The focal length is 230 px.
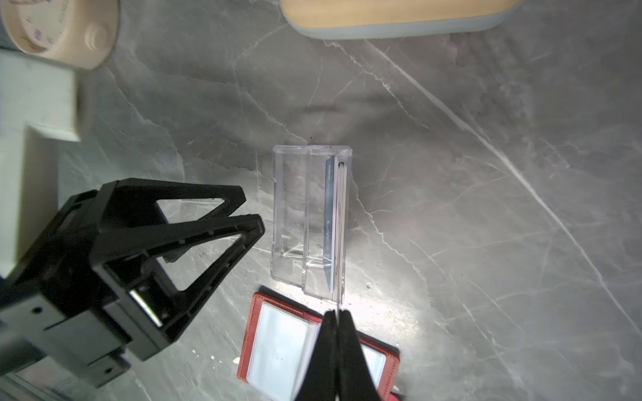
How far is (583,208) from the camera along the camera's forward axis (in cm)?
17.0

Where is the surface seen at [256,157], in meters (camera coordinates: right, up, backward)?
(-0.081, 0.036, -0.233)

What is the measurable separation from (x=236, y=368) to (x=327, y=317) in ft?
0.86

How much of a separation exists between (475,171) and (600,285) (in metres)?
0.12

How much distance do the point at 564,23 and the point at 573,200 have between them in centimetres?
12.2

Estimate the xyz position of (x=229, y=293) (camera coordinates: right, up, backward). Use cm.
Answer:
(-12.1, -10.6, -25.7)

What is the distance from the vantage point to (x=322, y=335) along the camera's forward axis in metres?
0.07

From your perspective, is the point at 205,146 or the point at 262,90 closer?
the point at 262,90

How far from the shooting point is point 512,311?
0.616ft

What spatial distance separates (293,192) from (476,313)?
0.629 ft

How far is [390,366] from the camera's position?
21.6cm

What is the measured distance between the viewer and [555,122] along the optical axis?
0.555ft

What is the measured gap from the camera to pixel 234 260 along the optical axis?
6.25 inches

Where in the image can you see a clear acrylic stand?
[292, 215]

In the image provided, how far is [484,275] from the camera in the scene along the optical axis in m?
0.19

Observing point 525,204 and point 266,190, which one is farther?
point 266,190

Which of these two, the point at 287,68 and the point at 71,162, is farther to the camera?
the point at 71,162

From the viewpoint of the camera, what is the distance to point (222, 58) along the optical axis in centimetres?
23.3
